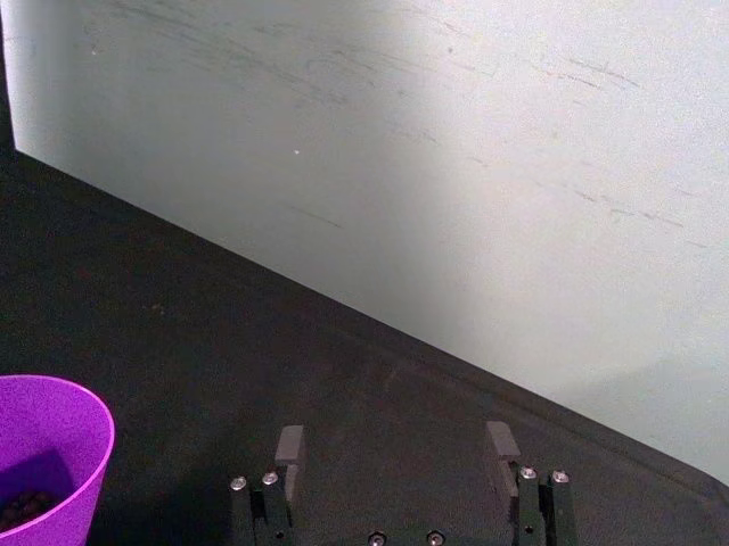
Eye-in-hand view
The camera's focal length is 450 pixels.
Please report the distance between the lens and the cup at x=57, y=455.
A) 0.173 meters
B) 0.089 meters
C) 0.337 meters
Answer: A) 0.173 meters
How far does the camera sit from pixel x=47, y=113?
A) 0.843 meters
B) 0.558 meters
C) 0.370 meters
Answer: A) 0.843 meters
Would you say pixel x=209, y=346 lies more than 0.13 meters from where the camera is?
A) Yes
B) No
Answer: A) Yes
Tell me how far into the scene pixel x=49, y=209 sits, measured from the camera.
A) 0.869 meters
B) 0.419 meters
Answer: B) 0.419 meters
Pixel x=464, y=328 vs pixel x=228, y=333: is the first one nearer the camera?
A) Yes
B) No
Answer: B) No
